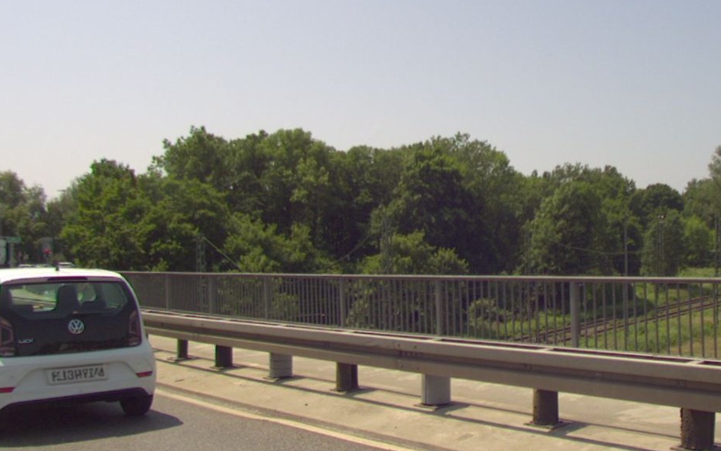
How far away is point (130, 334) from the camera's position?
253 inches

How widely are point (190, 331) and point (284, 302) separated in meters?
7.20

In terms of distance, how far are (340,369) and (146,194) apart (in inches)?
2939

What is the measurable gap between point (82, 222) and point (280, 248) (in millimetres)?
18883

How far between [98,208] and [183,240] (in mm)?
11180

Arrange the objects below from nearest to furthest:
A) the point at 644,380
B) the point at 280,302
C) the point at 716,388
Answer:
1. the point at 280,302
2. the point at 716,388
3. the point at 644,380

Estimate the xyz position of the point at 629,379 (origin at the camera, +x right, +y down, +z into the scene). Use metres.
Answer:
(18.47, 10.32, 51.69)

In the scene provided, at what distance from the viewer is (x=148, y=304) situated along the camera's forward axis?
7576 millimetres

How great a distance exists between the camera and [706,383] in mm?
48800

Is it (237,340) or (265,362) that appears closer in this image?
(237,340)

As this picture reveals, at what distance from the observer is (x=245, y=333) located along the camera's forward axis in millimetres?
9228

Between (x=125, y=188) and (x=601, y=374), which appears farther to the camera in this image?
(x=125, y=188)

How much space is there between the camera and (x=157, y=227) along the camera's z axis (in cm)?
7428

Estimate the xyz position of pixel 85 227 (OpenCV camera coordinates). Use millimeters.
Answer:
(-25324, 206, 75824)

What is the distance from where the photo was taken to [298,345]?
854 cm

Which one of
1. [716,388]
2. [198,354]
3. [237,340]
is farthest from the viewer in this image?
[716,388]

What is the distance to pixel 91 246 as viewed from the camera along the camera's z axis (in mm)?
71029

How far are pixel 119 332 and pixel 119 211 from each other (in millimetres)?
75452

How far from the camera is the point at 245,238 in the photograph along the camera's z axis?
3132 inches

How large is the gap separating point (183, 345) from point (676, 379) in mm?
50217

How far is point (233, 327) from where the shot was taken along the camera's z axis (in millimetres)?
9359

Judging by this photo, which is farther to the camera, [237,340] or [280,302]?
[280,302]

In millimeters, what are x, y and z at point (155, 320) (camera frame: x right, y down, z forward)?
(-1704, 778, 6749)
